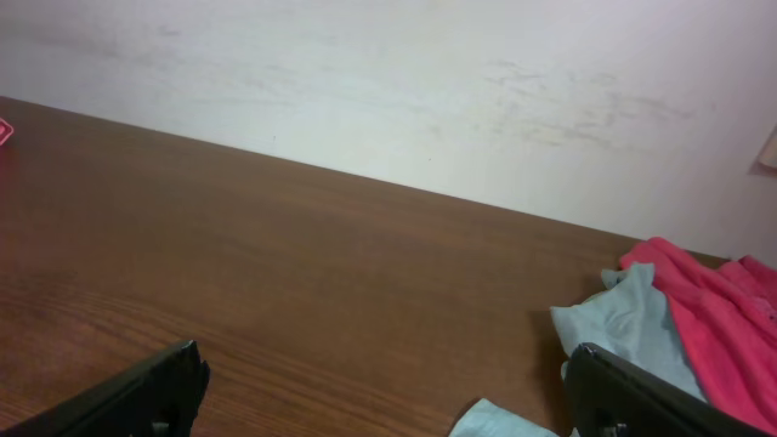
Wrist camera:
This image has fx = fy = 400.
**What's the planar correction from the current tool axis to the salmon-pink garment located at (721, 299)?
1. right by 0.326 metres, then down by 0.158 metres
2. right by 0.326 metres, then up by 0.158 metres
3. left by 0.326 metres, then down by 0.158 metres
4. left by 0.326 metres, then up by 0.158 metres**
1

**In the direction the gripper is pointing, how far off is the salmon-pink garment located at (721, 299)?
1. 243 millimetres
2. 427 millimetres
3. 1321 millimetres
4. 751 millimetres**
1

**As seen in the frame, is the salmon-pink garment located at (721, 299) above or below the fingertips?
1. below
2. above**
2

